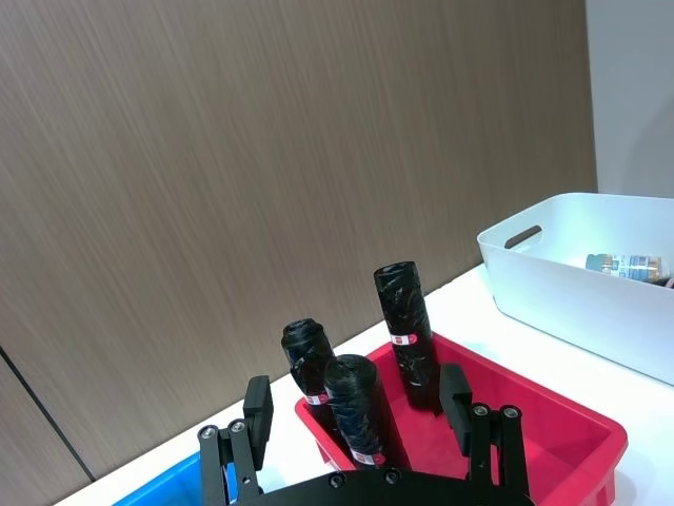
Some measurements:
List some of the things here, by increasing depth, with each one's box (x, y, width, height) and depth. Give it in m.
- black plastic-wrapped roll: [324, 354, 86, 114], 0.293 m
- red plastic bin: [295, 334, 333, 172], 0.339 m
- black plastic-wrapped roll: [281, 318, 65, 130], 0.375 m
- black plastic-wrapped roll: [374, 261, 66, 151], 0.426 m
- white plastic bin: [478, 193, 196, 192], 0.478 m
- clear labeled bottle: [586, 254, 84, 29], 0.512 m

